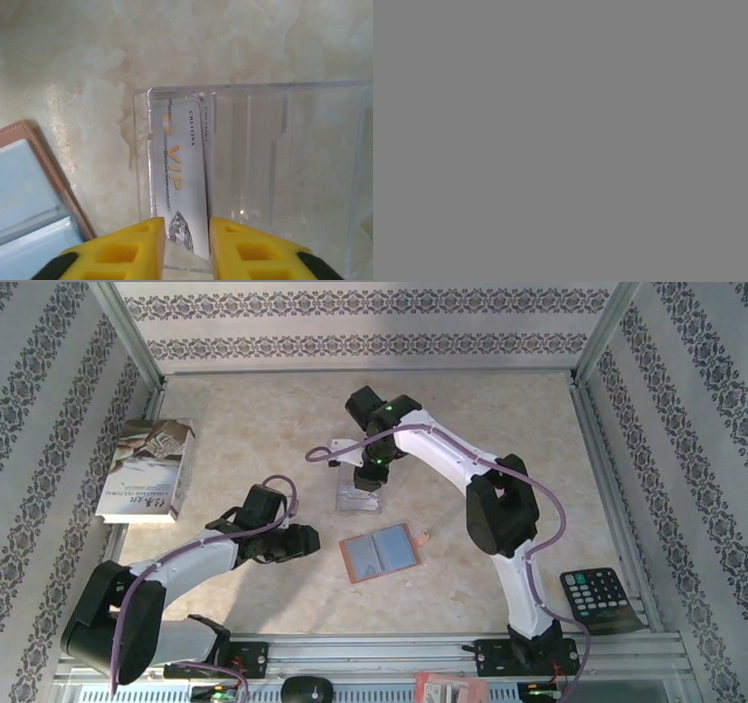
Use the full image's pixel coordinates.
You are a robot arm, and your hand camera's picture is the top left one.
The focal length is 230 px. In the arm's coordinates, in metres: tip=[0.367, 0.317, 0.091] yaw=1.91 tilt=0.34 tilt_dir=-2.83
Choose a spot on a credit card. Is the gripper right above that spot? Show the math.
Credit card: pixel (177, 169)
Spot straight below the gripper: (187, 200)
Error right in the image ≈ -0.005 m
Error up in the image ≈ 0.016 m
Image right, in the arm's axes = (cos(yaw), sin(yaw)) = (cos(1.91), sin(1.91)) = (-0.333, 0.943)
Image up, in the arm's axes = (-sin(yaw), cos(yaw)) = (-0.943, -0.333)
Move = error right × image right + error up × image up = -0.005 × (-0.333, 0.943) + 0.016 × (-0.943, -0.333) = (-0.013, -0.010) m
Target = tip + move = (0.367, 0.317) + (-0.013, -0.010) = (0.354, 0.307) m
Length of the move = √((-0.013)² + (-0.010)²) = 0.016 m
Lined up (within 0.02 m)? 0.016 < 0.02, so yes
